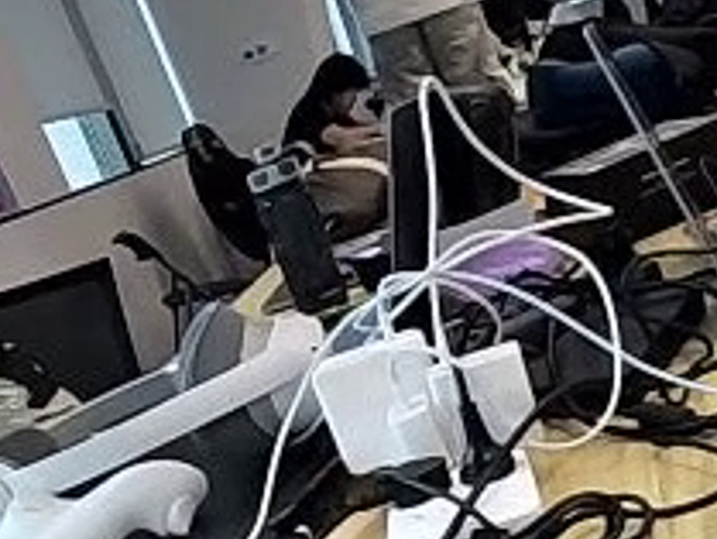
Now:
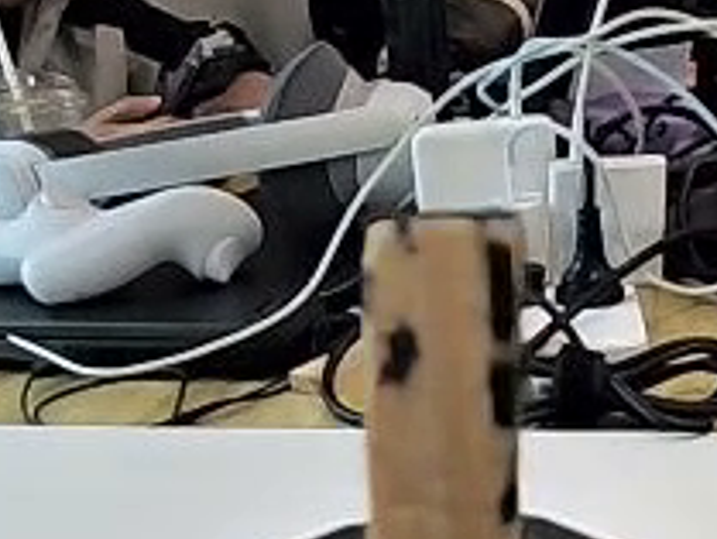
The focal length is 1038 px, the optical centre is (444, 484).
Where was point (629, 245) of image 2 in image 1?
[509, 421]
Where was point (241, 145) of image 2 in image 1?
[171, 416]
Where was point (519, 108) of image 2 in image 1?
[391, 329]
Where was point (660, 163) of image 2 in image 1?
[514, 349]
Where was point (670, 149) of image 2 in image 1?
[526, 323]
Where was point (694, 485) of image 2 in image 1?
out of view
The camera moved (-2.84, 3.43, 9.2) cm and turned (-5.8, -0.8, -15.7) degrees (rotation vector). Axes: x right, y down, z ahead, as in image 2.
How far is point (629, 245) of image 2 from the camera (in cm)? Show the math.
Same point in image 1: (509, 421)
Lens distortion: small
Corrected for the turn = (509, 421) rotated by (5.8, 0.8, 15.7) degrees = (553, 338)
Disparity in y = 338 − 245 = 93 px
Pixels from centre = 338 − 484 = -146 px
Depth = (focal length × move down − pixels from centre × move ahead) ÷ disparity = (1038 × 3.43 − (-146) × 9.2) ÷ 93 = (3560.34 − (-1343.2)) ÷ 93 = 4903.54 ÷ 93 = 52.7 cm
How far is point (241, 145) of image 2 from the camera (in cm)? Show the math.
Same point in image 1: (171, 416)
Lens distortion: small
Corrected for the turn = (171, 416) rotated by (5.8, 0.8, 15.7) degrees = (226, 240)
Disparity in y = 240 − 145 = 95 px
Pixels from centre = 240 − 484 = -244 px
Depth = (focal length × move down − pixels from centre × move ahead) ÷ disparity = (1038 × 3.43 − (-244) × 9.2) ÷ 95 = (3560.34 − (-2244.8)) ÷ 95 = 5805.14 ÷ 95 = 61.1 cm
